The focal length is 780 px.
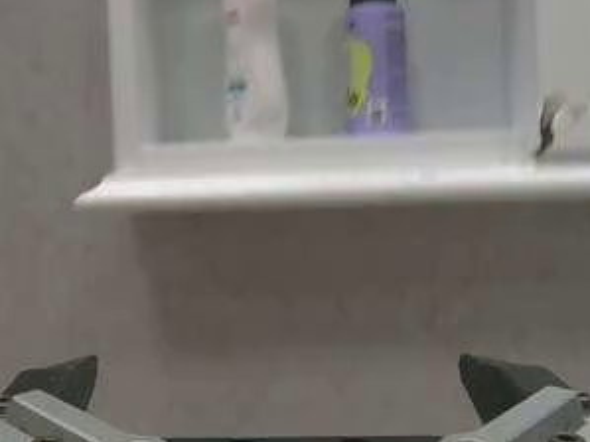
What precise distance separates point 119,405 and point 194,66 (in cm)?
28.2

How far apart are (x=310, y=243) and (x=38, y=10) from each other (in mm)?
289

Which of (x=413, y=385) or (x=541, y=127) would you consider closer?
(x=541, y=127)

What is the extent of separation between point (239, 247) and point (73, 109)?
0.572 feet

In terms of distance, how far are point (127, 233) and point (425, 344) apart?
0.25m

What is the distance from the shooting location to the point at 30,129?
61.9 centimetres

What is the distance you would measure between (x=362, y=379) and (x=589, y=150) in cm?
24.9

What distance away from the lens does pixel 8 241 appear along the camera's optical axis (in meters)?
0.63

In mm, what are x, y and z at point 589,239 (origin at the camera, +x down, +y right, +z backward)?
(14, 221, -604)

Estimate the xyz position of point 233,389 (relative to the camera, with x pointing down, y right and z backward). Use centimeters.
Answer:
(13.5, -5.0, -62.6)

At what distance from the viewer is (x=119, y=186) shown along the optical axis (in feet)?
1.64

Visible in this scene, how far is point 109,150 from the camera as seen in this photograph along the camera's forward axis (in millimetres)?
617

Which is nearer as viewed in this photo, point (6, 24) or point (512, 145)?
point (512, 145)

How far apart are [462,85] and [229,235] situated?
215 millimetres

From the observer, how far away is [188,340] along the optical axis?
625 millimetres

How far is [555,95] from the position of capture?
487 mm

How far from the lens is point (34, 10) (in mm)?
611

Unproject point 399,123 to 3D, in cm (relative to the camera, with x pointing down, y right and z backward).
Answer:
(-6.8, 7.2, -54.4)

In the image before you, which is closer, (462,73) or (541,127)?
(541,127)

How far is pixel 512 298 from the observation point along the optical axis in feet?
2.00

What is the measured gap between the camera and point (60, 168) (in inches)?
24.40
